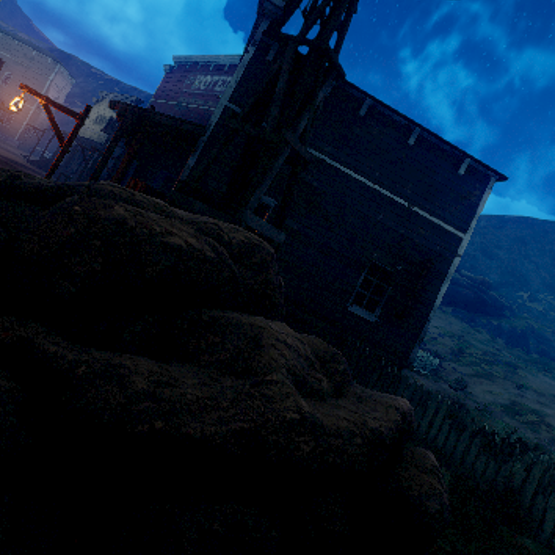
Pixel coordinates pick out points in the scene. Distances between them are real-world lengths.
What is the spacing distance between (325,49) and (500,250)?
6682cm

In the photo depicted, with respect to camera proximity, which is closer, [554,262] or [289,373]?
[289,373]

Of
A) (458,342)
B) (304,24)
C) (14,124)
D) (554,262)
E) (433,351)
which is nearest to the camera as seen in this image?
(304,24)

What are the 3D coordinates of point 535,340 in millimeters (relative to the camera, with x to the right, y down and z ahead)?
(24341, 5761, 47113)

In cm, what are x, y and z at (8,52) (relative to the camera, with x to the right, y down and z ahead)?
(-3045, -2574, 5571)

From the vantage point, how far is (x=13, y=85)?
56289 mm

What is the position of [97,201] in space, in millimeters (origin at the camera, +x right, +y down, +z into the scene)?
(-1002, -442, 2850)

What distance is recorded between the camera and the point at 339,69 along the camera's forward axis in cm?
791

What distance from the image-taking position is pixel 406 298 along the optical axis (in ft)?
46.8

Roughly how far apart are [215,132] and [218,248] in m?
10.2

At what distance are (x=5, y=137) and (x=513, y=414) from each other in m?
67.0

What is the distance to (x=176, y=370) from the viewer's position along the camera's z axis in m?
2.44

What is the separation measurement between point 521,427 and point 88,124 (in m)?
42.7

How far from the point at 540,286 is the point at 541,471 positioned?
60.7 m

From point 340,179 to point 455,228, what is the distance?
3739 millimetres

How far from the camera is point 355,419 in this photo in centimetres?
248

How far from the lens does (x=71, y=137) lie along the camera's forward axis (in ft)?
41.2

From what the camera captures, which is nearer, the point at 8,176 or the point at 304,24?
the point at 8,176

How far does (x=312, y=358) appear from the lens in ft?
9.91

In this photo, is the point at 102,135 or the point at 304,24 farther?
the point at 102,135

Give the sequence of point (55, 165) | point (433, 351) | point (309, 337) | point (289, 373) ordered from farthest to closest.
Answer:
point (433, 351) → point (55, 165) → point (309, 337) → point (289, 373)

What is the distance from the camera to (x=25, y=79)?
185 feet

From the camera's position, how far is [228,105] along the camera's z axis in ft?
41.6
